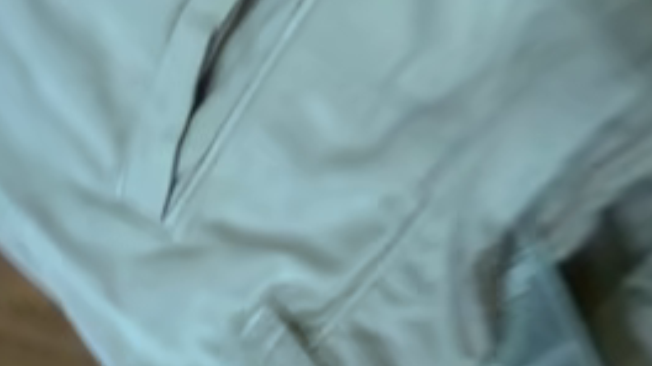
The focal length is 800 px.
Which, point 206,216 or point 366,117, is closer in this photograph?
point 366,117

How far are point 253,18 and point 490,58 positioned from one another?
0.286 ft

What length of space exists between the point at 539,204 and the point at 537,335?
0.043m

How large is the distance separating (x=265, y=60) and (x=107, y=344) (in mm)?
138

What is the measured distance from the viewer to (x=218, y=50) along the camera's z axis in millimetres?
293

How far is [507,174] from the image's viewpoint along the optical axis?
10.04 inches

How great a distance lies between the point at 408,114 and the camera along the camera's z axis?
0.872 ft

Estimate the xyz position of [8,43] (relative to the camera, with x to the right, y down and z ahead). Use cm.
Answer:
(-12.9, -5.7, 33.0)

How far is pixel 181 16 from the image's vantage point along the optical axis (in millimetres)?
297

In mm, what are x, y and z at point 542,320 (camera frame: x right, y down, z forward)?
(70, 44, 258)

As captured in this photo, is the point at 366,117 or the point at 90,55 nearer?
the point at 366,117

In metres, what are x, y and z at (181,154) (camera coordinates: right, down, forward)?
(-0.054, -0.011, 0.306)

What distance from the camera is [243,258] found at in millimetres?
303

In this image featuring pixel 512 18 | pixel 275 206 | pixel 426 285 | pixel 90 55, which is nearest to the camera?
pixel 512 18

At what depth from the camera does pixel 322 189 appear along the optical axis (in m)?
0.283

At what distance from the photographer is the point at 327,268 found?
287 mm

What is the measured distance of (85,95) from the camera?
0.320 metres

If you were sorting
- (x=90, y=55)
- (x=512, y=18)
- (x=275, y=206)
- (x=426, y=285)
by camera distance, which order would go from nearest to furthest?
(x=512, y=18) → (x=426, y=285) → (x=275, y=206) → (x=90, y=55)

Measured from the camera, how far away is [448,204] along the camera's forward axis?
26.5 cm

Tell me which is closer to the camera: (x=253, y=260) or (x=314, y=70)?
(x=314, y=70)

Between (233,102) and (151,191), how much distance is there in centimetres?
5.2

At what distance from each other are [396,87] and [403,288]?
6.8cm
